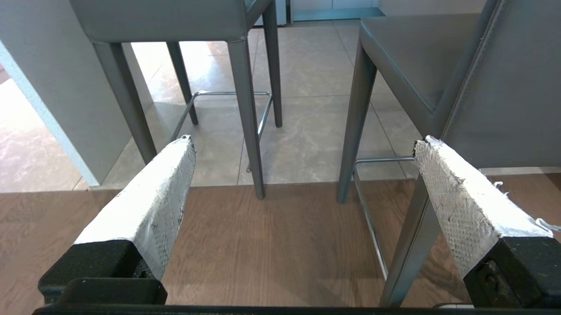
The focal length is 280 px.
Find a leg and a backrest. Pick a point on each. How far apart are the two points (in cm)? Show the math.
Leg: at (110, 53), depth ≈ 65.1 cm
Backrest: at (117, 21), depth ≈ 59.3 cm
Gap across the image ≈ 6.8 cm
Depth gap = 65.1 − 59.3 = 5.8 cm
Straight-line distance = √(gap across the image² + depth gap²) = √(6.8² + 5.8²) = 8.9 cm
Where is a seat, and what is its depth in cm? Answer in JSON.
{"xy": [468, 66], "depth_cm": 23.4}
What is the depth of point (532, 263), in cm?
7.0
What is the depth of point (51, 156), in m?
1.143
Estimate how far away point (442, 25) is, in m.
0.513
